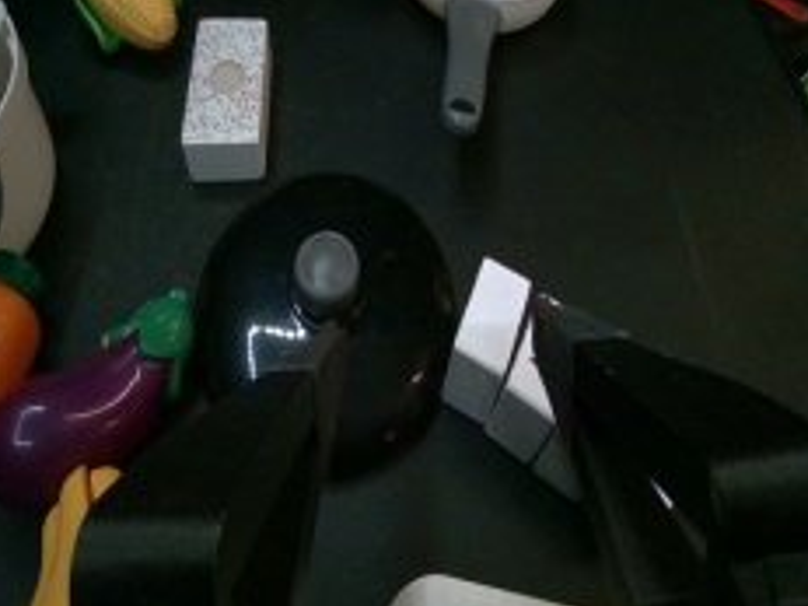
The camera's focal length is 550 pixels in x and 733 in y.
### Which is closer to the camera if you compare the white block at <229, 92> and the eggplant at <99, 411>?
The eggplant

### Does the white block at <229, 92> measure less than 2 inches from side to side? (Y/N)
Y

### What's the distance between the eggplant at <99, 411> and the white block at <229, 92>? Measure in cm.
13.4 centimeters

